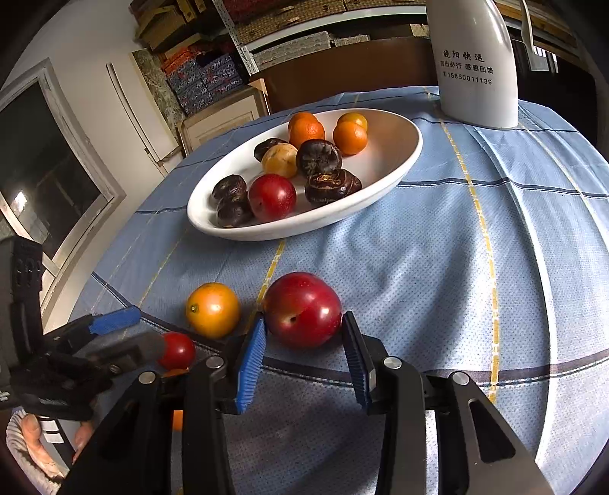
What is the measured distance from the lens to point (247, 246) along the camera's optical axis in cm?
20.4

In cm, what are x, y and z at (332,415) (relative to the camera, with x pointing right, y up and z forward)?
(1.3, -7.8, 9.8)

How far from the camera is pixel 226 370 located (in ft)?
0.25

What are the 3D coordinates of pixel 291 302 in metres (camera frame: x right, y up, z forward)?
(-0.007, -0.020, 0.109)

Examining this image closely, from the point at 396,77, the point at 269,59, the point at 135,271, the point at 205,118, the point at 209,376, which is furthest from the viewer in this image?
the point at 205,118

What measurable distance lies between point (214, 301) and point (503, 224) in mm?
210

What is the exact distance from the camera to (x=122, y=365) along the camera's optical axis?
8.9cm

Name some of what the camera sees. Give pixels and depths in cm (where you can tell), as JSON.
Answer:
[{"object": "white oval bowl", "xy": [400, 164]}, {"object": "white pitcher", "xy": [476, 65]}, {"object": "yellow-orange fruit", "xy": [212, 309], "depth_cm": 13.0}, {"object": "large red plum", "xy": [303, 308], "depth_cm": 10.8}]

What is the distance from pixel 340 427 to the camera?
93mm

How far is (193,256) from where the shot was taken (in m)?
0.23

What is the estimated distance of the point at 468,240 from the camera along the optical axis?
0.434 feet

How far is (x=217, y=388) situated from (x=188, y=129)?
5.049 feet

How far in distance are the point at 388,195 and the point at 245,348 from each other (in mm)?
164

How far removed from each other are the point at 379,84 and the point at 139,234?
109.0 centimetres

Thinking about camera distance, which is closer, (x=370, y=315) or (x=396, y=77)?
(x=370, y=315)

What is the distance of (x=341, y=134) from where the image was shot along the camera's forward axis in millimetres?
220

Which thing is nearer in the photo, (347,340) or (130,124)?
(347,340)

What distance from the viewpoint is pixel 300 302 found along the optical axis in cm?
10.9
